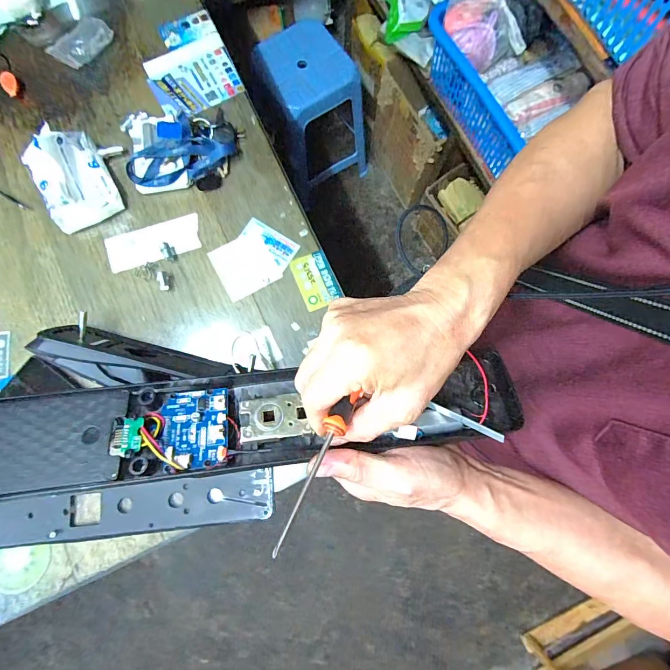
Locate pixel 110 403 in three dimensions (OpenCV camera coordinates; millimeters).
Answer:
(-166, 51, 267)

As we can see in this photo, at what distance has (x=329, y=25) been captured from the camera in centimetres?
124.5

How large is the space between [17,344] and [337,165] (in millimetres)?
1108

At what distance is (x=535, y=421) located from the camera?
308 mm

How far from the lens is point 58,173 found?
520 millimetres

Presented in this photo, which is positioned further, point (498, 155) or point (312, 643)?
point (312, 643)

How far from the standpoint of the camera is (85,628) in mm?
1274

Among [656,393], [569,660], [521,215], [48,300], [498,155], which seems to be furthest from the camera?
[569,660]

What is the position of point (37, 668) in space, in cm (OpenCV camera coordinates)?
(-105.7, 118.7, 129.3)

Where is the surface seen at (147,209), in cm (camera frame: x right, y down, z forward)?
(-30.0, -20.1, 58.2)

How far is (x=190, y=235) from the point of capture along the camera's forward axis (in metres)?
0.568

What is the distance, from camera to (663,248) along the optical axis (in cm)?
19.2

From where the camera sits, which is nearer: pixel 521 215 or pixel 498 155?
pixel 521 215

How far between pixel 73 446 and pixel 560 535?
0.357 m

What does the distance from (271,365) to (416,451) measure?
0.982ft

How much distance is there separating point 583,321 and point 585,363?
3.2 cm

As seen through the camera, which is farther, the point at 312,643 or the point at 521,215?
the point at 312,643

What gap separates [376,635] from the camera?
1223 mm

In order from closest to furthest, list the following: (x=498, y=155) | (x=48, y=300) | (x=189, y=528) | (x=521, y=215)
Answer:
(x=521, y=215), (x=189, y=528), (x=48, y=300), (x=498, y=155)

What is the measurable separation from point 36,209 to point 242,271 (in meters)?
0.351

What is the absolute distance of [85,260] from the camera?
1.854 feet

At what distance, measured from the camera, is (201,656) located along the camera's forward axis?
49.94 inches

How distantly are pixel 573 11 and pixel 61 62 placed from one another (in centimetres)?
85.5
